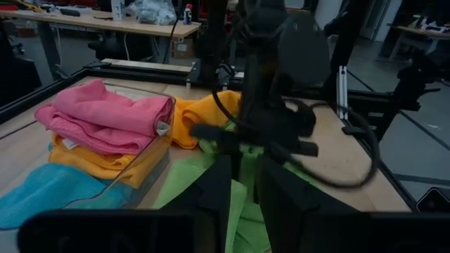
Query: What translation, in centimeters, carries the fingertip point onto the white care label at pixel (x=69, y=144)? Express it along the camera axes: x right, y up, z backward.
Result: (-22.0, -0.2, -19.1)
